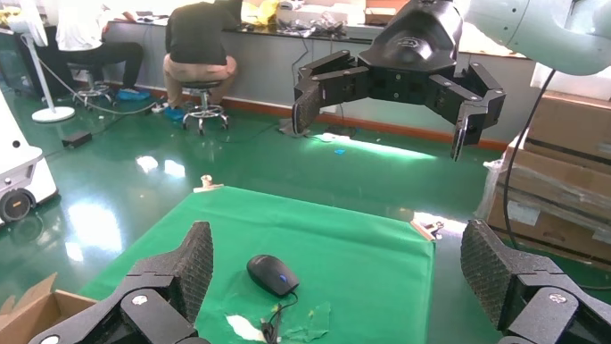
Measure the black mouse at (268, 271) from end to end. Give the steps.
Actual size ≈ 9.8 cm
Endpoints: (251, 258), (293, 291)
Size in pixels = sqrt((293 - 251)^2 + (291 - 258)^2) = 53 px
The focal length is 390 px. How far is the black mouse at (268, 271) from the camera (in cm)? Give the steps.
Depth = focal length * actual size / size in pixels = 390 * 9.8 / 53 = 72.1 cm
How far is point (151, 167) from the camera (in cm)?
226.9
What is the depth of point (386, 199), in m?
2.183
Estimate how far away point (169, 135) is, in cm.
264.1
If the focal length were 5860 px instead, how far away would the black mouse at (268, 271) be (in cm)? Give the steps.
Depth = focal length * actual size / size in pixels = 5860 * 9.8 / 53 = 1083.5 cm
